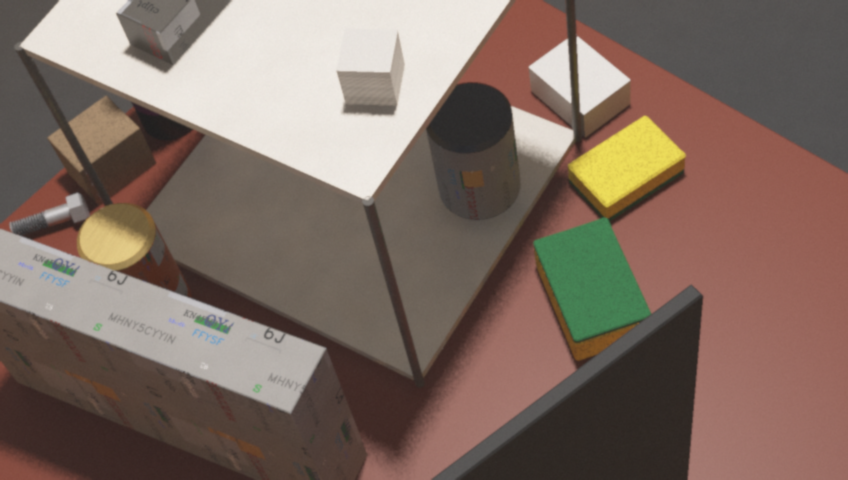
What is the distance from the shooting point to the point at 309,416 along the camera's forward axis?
1.011m

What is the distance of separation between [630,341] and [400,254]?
63.1 cm

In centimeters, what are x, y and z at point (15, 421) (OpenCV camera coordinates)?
(-35.1, 15.6, 121.5)

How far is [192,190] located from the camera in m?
1.312

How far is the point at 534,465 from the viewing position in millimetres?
647

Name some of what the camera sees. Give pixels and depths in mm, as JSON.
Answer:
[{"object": "sponge", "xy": [590, 286], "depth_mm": 1172}, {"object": "box", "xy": [105, 148], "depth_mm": 1289}]

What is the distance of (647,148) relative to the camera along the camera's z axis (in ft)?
4.101

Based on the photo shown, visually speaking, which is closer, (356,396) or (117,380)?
(117,380)

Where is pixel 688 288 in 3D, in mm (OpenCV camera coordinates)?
(119, 22, 637)

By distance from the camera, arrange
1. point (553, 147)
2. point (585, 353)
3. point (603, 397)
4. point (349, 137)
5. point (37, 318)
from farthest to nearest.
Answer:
point (553, 147) → point (585, 353) → point (37, 318) → point (349, 137) → point (603, 397)

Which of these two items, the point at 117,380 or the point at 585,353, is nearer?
the point at 117,380

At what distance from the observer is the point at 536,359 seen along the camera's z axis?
3.886 ft

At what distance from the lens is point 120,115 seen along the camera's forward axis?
1.307 metres

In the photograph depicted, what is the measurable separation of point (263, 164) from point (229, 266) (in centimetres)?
11.2

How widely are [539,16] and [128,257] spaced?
48.5 cm

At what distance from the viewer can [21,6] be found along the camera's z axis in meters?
2.568

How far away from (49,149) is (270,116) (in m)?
1.476

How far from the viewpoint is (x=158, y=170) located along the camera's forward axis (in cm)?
134.0
